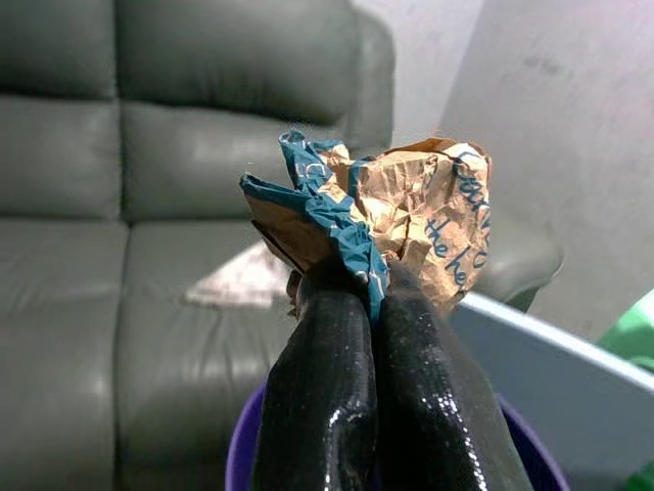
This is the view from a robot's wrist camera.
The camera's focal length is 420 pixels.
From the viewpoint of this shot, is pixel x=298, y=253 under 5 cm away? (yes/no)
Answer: No.
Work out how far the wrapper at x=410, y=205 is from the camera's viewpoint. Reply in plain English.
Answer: In this image, the depth of the wrapper at x=410, y=205 is roughly 13.1 cm.
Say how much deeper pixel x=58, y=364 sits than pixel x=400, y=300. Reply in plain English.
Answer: The depth of pixel x=58, y=364 exceeds that of pixel x=400, y=300 by 45.1 cm.
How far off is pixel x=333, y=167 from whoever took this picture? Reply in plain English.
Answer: The z-distance from the camera to pixel x=333, y=167 is 12.5 cm.
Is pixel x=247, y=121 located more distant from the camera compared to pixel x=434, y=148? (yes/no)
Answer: Yes.
